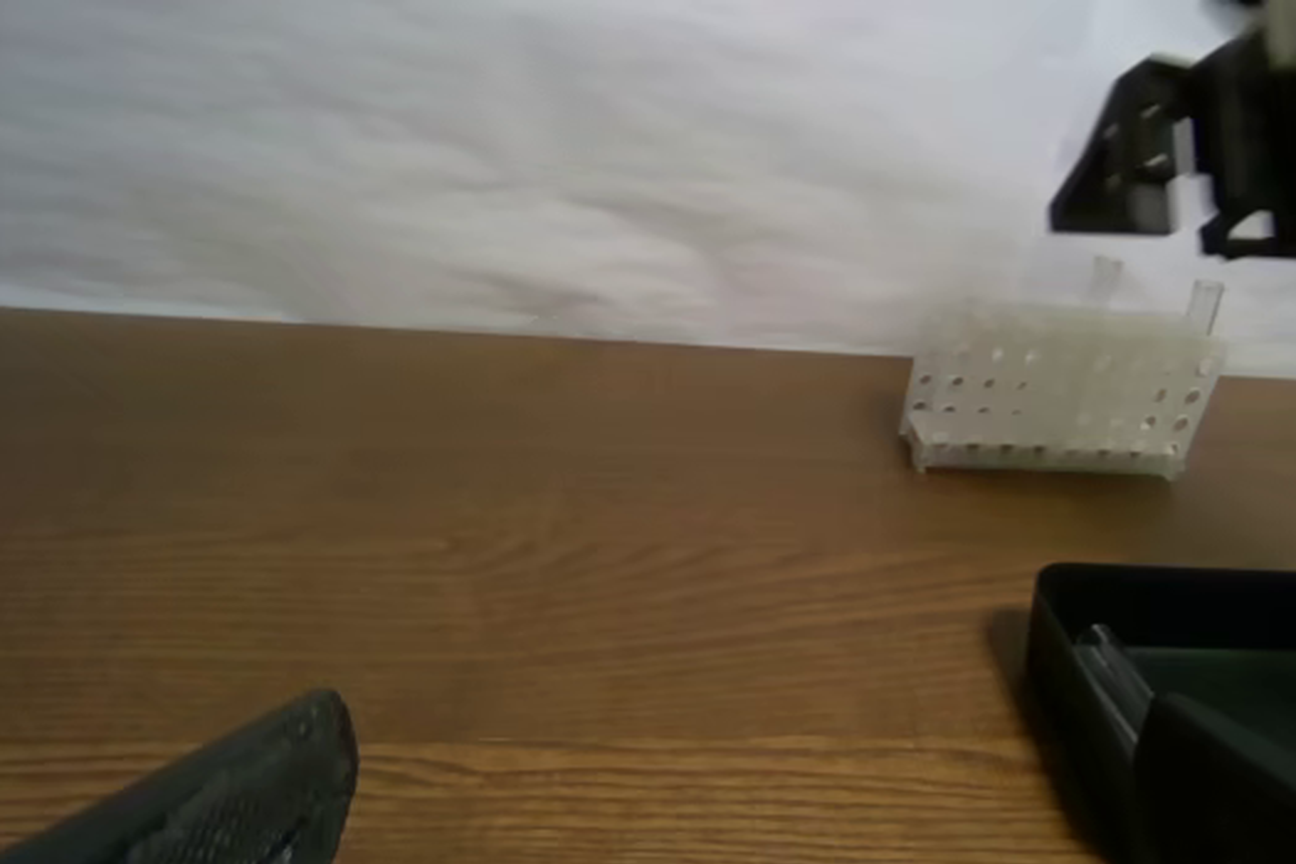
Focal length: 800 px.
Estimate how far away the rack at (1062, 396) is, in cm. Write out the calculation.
Physical span: about 18.8 cm
Edges: (914, 360), (1220, 372)
Apparent span = sqrt((1220 - 914)^2 + (372 - 360)^2) = 306 px
Depth = focal length * physical span / apparent span = 800 * 18.8 / 306 = 49.2 cm
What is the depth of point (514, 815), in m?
0.27
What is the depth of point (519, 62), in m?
0.54
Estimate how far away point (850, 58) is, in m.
0.55
